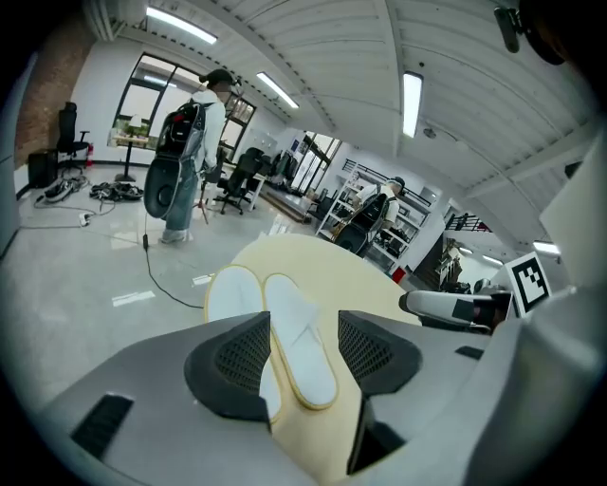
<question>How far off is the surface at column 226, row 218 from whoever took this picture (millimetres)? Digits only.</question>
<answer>2061</answer>
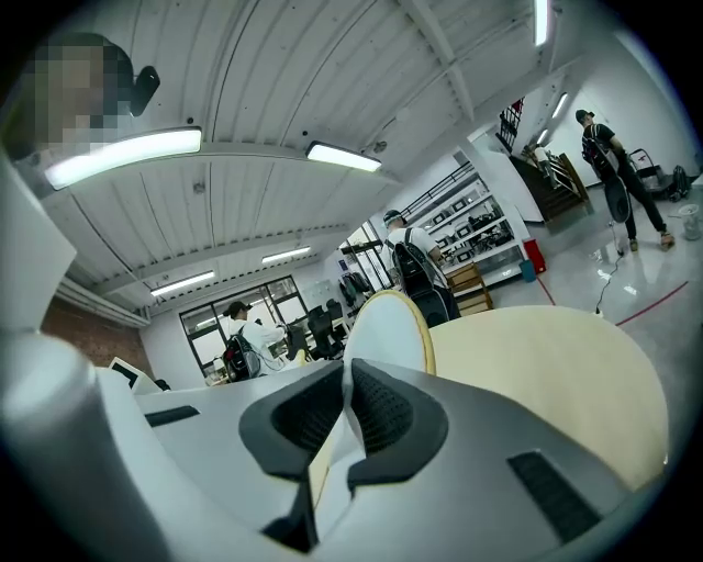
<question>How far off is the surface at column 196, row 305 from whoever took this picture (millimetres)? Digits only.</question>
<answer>3311</answer>
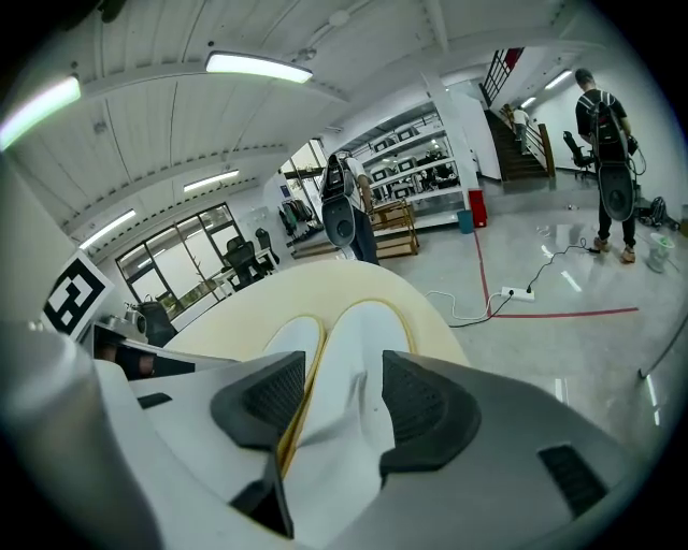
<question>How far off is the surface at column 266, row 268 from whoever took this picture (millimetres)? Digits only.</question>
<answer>2912</answer>
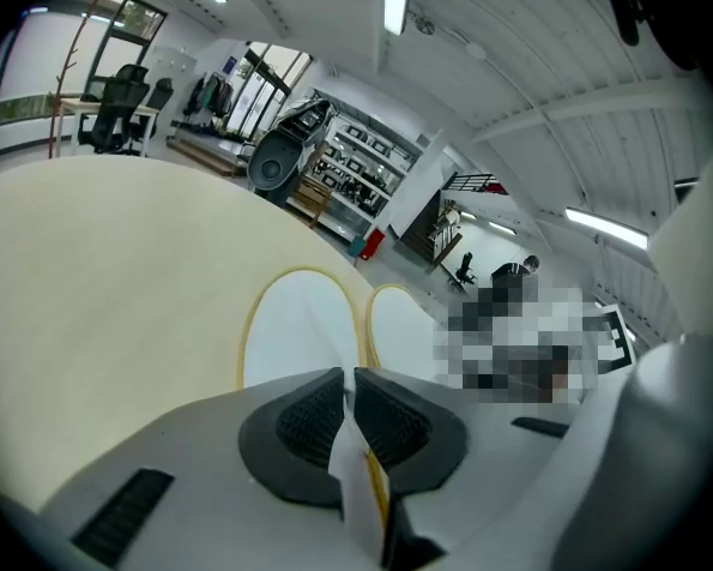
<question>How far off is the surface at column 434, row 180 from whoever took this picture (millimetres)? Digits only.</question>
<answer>4270</answer>
